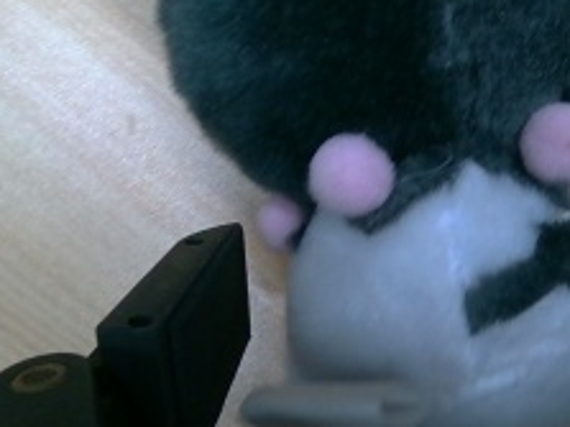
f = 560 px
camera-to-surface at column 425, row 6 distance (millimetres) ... 71
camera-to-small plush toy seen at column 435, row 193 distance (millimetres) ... 71
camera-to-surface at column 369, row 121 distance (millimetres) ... 73
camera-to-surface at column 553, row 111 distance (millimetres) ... 73
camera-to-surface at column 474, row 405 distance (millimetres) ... 72
